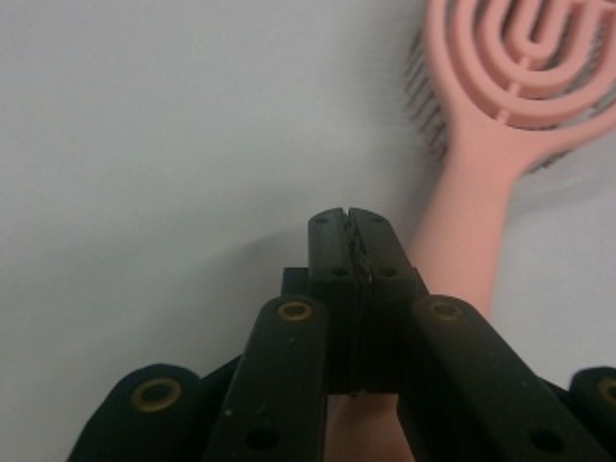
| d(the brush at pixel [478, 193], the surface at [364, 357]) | 0.053 m |
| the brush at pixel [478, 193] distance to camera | 0.106 m |
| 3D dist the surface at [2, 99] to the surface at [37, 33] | 0.032 m |
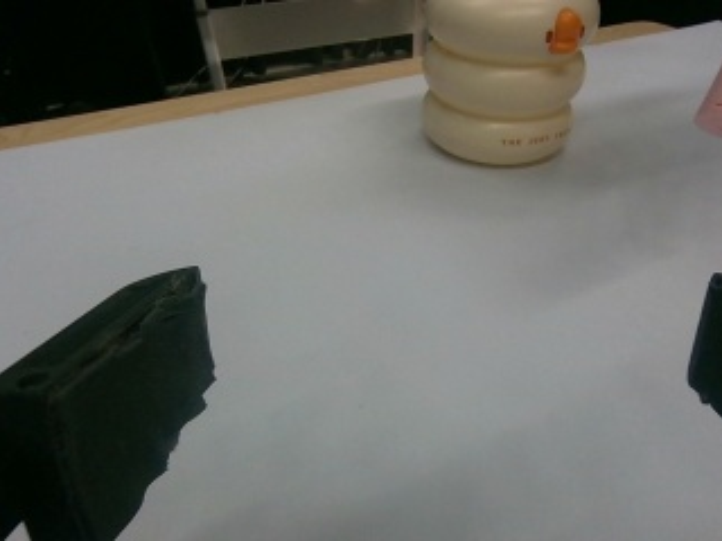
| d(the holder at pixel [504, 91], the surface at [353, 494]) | 0.227 m |
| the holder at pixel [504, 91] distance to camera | 0.275 m |
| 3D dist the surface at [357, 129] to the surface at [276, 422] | 0.240 m |
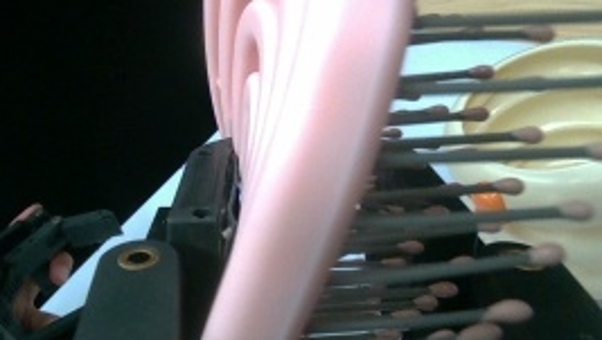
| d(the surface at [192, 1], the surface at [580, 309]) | 1.175 m |
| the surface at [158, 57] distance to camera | 1.113 m |
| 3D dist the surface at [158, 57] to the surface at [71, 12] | 0.215 m |
